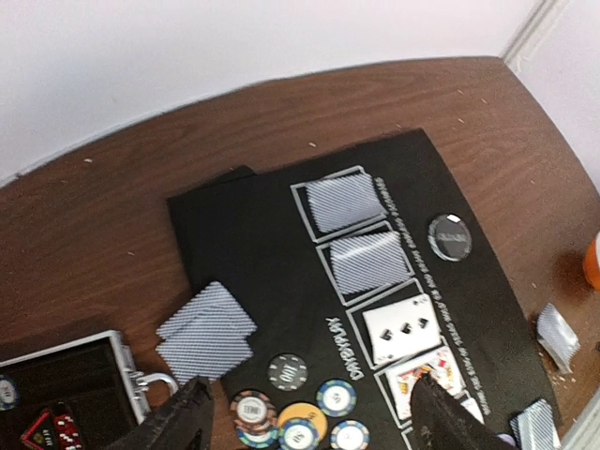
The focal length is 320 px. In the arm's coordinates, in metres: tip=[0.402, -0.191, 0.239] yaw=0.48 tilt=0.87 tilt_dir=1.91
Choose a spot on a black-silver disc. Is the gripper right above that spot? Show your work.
Black-silver disc: at (288, 372)
Going straight down, the gripper lands at: (280, 376)
Gap right in the picture ≈ 0.008 m
Gap up in the picture ≈ 0.004 m
Picture right, in the arm's axes = (cos(yaw), sin(yaw)) = (cos(0.48), sin(0.48)) = (0.887, 0.462)
Picture up, in the arm's axes = (-sin(yaw), cos(yaw)) = (-0.462, 0.887)
Move = gap right × picture right + gap up × picture up = 0.008 × (0.887, 0.462) + 0.004 × (-0.462, 0.887) = (0.005, 0.007) m
New position = tip + move = (0.402, -0.191) + (0.005, 0.007) = (0.407, -0.184) m
Distance to move = √(0.005² + 0.007²) = 0.009 m
Lined up (within 0.02 m)? 0.009 < 0.02, so yes
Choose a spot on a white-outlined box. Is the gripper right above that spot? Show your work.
White-outlined box: at (380, 227)
Going straight down, the gripper lands at: (280, 376)
Gap right in the picture ≈ 0.115 m
Gap up in the picture ≈ 0.170 m
Picture right, in the arm's axes = (cos(yaw), sin(yaw)) = (cos(0.48), sin(0.48)) = (0.887, 0.462)
Picture up, in the arm's axes = (-sin(yaw), cos(yaw)) = (-0.462, 0.887)
Move = gap right × picture right + gap up × picture up = 0.115 × (0.887, 0.462) + 0.170 × (-0.462, 0.887) = (0.023, 0.204) m
New position = tip + move = (0.402, -0.191) + (0.023, 0.204) = (0.425, 0.013) m
Distance to move = √(0.023² + 0.204²) = 0.205 m
Lined up (within 0.02 m)? 0.205 ≥ 0.02, so no
